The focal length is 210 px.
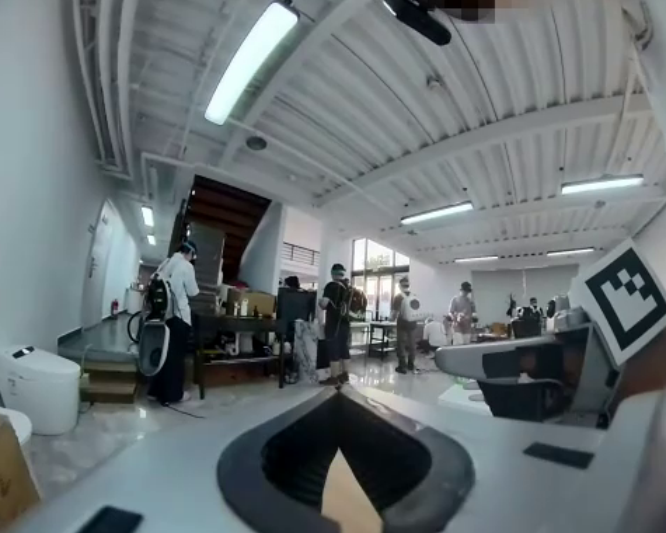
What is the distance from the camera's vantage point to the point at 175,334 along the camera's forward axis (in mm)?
1533

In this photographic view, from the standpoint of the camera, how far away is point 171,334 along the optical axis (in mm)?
1507

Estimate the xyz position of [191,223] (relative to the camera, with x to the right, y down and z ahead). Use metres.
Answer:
(-1.797, -0.573, 2.408)

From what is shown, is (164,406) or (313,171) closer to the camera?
(164,406)

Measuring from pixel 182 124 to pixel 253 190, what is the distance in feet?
4.096

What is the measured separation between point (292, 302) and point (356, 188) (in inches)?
76.27

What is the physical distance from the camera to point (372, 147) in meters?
2.275

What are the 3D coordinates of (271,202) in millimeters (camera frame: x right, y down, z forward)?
(-1068, -1122, 3572)

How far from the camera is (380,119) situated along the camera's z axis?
1.869 m

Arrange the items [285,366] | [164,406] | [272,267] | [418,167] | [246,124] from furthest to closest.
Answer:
[272,267] > [285,366] > [418,167] > [246,124] > [164,406]

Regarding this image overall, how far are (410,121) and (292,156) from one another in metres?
1.431

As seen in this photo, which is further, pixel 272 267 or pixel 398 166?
pixel 272 267

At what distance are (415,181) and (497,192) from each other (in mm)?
1294

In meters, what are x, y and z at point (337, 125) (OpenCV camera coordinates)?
(0.042, -1.456, 1.994)

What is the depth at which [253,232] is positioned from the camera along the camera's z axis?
373.1cm

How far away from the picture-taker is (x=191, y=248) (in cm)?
190.7

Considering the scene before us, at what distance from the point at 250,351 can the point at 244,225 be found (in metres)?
2.151

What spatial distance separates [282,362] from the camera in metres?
2.285

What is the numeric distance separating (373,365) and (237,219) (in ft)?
11.416

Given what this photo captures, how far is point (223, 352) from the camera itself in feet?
7.186

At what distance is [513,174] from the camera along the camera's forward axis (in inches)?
86.46

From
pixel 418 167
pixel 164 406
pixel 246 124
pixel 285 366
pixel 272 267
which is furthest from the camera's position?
pixel 272 267

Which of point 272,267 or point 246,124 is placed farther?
point 272,267
